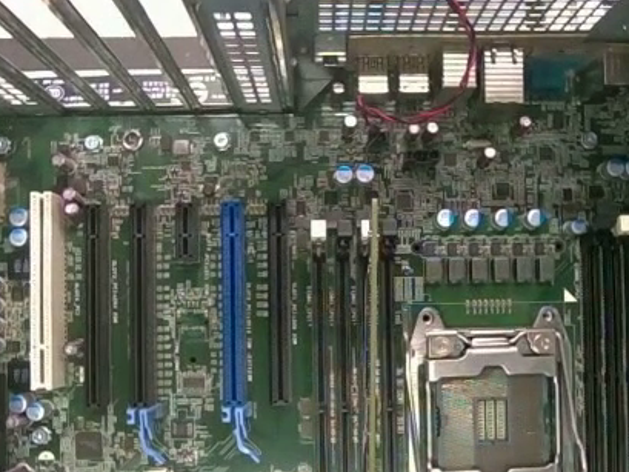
Compute the depth of pixel (x=226, y=19) in camera coordinates.
19.9 cm.
Find the depth of pixel (x=517, y=458).
26.6 cm.
For pixel (x=193, y=331) and pixel (x=592, y=14), how much farther from the camera is the first?
3.8 cm.
How far does pixel (x=62, y=414) lie from the point of view of this shot?
27.4 cm.
Depth reading at pixel (x=405, y=89)?
27.6 cm.
Estimate the camera's range to pixel (x=474, y=16).
24.2 cm.
